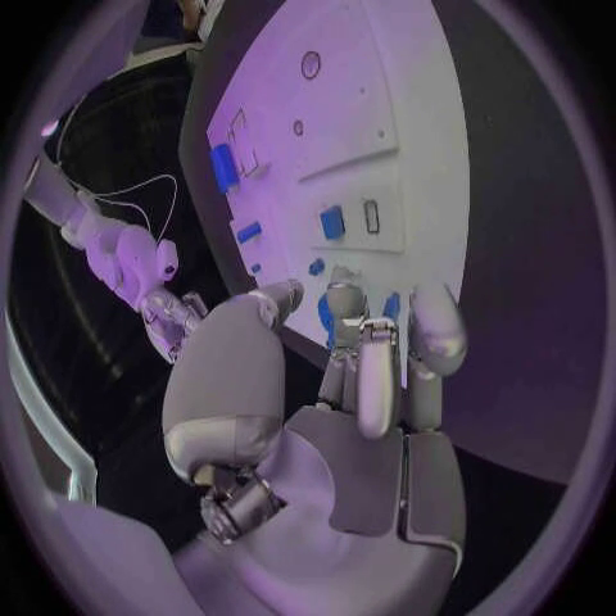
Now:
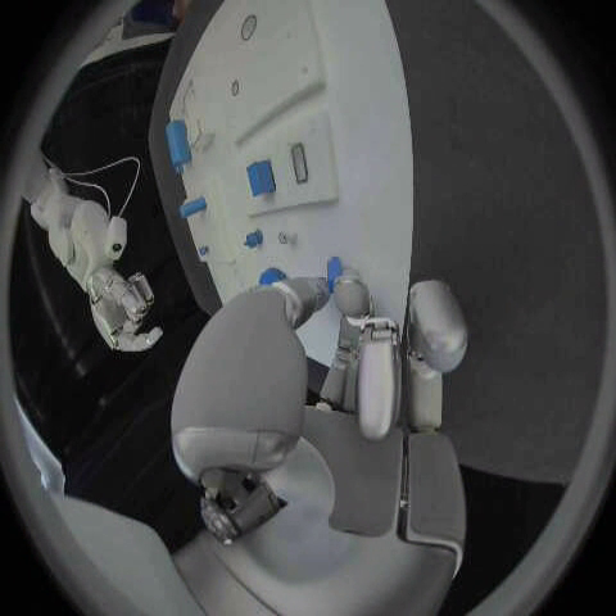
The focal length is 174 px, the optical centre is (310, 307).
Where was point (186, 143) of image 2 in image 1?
[234, 168]
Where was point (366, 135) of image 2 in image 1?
[432, 202]
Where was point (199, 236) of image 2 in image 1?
[250, 256]
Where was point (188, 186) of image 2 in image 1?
[235, 209]
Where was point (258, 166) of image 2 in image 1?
[332, 214]
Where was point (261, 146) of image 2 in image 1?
[330, 192]
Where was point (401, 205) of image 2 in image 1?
[455, 262]
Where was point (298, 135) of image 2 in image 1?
[371, 192]
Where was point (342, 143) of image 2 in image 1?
[410, 205]
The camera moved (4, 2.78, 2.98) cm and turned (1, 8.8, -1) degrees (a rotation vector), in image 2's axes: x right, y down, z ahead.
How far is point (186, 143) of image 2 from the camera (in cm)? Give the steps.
In image 1: (234, 168)
Lens distortion: too large to triangulate
Depth ≈ 17.8 cm
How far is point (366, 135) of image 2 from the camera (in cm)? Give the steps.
In image 1: (432, 202)
Lens distortion: too large to triangulate
Depth ≈ 8.7 cm
